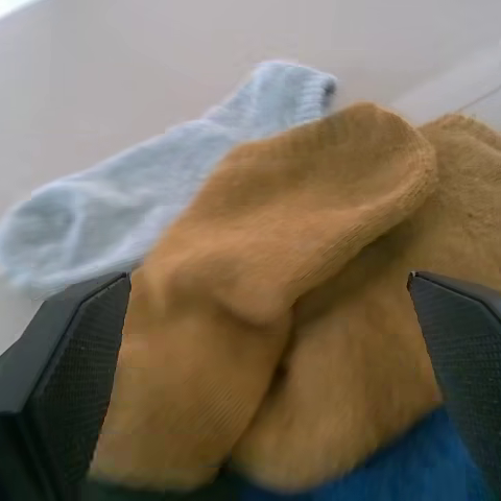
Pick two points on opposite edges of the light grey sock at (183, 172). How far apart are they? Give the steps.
True span: about 20.1 cm
Edge pixels: (2, 274), (333, 89)
Span in the image = sqrt((333 - 2)^2 + (274 - 89)^2) = 379 px
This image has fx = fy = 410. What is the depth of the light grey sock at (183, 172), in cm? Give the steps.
Depth = focal length * true span / span in the image = 410 * 20.1 / 379 = 21.7 cm
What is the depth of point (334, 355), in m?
0.119
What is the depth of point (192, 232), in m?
0.139
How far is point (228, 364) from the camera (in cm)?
11.7
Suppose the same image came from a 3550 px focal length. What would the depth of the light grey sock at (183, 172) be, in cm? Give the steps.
Depth = focal length * true span / span in the image = 3550 * 20.1 / 379 = 188.3 cm
